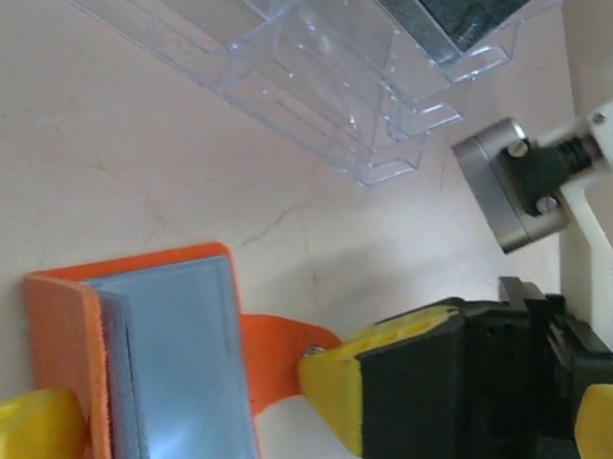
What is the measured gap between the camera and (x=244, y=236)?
0.663ft

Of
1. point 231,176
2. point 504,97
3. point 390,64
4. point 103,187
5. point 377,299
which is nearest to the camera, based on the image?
point 103,187

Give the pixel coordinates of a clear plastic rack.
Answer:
(297, 68)

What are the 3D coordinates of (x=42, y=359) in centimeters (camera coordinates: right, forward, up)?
(-7.3, 13.8, -3.6)

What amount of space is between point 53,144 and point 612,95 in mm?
623

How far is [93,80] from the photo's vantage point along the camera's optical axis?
162 mm

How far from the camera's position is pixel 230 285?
189mm

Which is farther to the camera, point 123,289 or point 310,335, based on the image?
point 310,335

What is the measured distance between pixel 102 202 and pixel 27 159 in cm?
2.5

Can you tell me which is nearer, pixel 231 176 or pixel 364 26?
pixel 231 176

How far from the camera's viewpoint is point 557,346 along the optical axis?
147 mm

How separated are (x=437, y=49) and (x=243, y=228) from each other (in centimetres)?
12.0

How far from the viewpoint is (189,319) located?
0.571ft

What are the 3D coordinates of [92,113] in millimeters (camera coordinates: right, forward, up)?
(-69, 161, 38)

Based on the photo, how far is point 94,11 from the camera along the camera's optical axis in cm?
16.4

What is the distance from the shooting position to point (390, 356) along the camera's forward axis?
0.537ft

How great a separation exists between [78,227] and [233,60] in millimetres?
93

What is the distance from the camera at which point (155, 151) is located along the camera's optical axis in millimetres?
176
